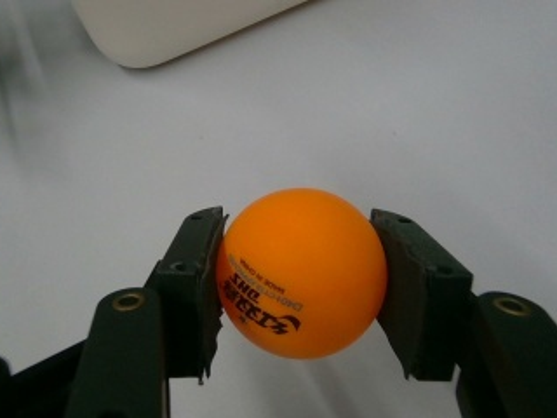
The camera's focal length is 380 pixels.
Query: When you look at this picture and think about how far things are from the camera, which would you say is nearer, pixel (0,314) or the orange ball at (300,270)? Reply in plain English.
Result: Going with the orange ball at (300,270).
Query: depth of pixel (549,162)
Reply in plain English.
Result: Estimated at 7.2 in.
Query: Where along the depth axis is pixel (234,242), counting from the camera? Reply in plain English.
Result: 3.3 in, roughly.
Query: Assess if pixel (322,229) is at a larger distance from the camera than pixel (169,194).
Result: no
